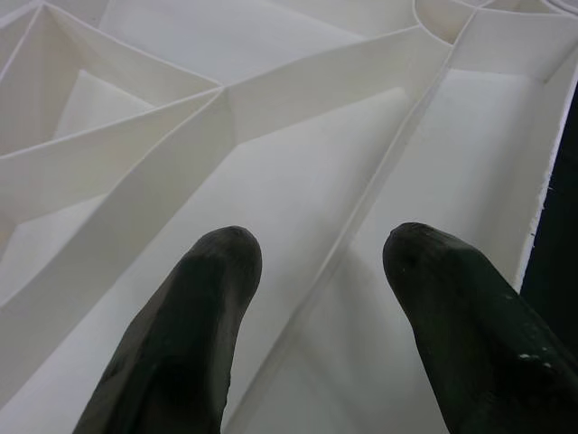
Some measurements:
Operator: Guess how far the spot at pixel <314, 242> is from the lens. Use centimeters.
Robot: 15.0 cm
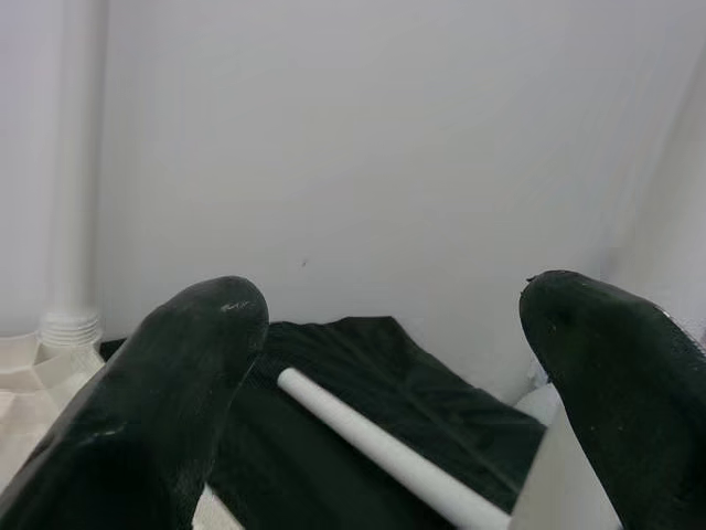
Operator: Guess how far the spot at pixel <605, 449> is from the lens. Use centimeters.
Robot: 7.3 cm
